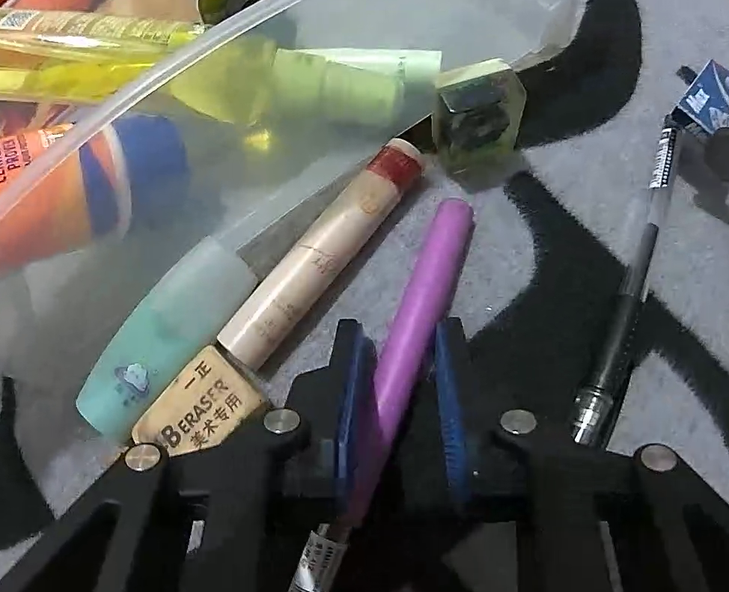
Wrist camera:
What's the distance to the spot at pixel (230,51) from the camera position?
0.085 metres.

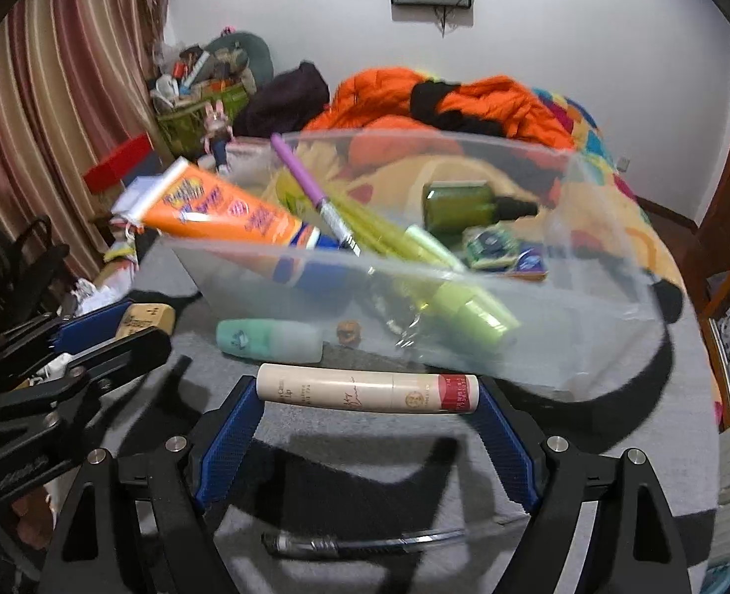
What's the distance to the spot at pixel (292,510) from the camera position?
0.119 metres.

